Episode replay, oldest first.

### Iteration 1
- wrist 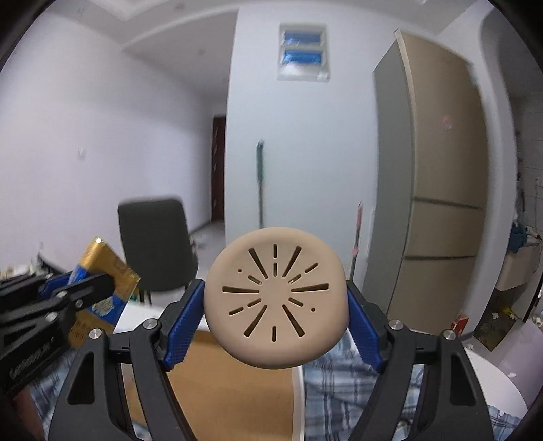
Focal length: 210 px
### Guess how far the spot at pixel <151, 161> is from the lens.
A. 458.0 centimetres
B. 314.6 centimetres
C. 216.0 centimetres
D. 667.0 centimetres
C


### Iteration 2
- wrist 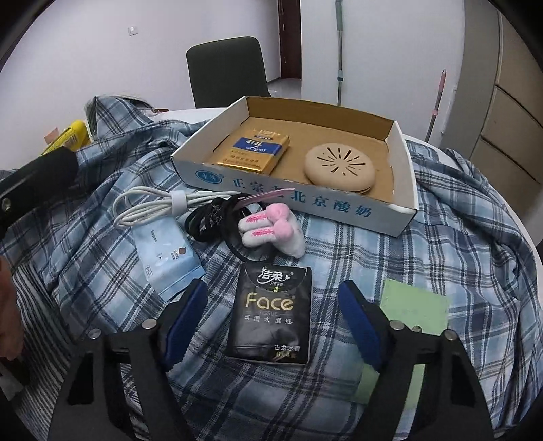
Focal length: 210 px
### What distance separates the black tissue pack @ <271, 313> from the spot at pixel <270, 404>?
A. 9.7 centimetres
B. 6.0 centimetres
B

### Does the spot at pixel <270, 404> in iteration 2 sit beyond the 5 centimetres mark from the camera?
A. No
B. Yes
B

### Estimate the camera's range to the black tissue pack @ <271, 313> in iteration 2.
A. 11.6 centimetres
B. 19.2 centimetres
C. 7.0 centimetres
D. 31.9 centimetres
A

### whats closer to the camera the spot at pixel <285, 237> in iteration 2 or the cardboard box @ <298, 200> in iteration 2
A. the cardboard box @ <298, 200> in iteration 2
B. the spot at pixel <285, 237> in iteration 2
B

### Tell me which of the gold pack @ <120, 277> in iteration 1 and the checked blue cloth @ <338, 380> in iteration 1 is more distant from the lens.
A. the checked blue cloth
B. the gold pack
A

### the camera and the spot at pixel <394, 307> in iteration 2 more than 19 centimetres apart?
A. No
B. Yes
A

